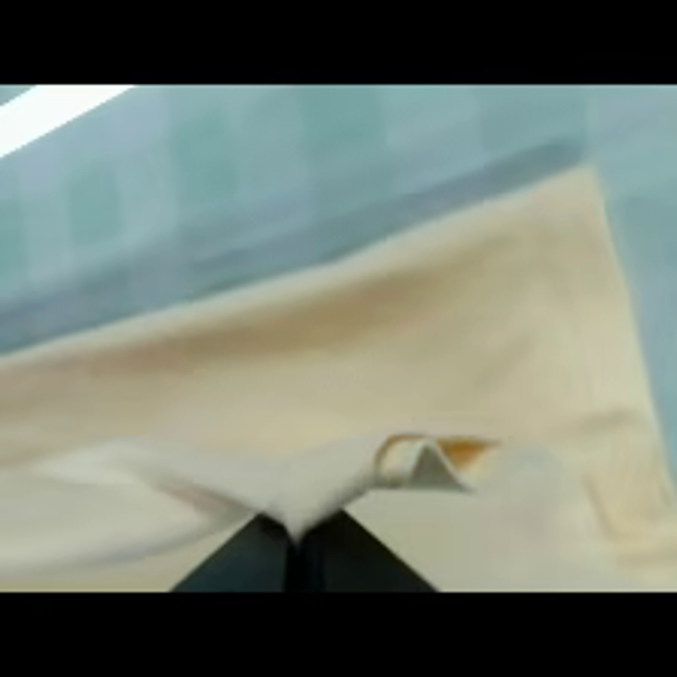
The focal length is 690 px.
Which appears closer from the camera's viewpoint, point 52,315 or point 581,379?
point 581,379

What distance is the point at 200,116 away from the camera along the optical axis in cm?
34.3

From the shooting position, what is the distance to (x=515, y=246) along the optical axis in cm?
26.9

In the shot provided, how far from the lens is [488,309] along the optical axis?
10.87 inches

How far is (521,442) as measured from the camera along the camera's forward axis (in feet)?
0.881

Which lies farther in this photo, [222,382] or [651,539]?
[222,382]

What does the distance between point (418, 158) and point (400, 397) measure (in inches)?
3.92

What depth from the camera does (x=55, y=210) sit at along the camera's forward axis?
1.305 feet

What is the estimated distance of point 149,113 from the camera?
0.360 m

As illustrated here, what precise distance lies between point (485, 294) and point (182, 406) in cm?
15.9

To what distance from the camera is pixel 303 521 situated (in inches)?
6.89

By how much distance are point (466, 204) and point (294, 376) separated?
0.106 metres

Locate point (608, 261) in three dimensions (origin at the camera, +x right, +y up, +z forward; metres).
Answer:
(0.114, 0.042, 0.252)

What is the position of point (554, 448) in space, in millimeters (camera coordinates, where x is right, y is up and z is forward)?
(99, -28, 263)

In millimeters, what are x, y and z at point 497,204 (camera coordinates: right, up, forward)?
(79, 67, 271)

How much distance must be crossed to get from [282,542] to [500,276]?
0.163 m

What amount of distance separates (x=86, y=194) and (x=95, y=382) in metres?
0.105

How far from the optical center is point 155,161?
35.8 centimetres

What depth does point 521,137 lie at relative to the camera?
265 mm

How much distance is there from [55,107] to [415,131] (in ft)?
0.725
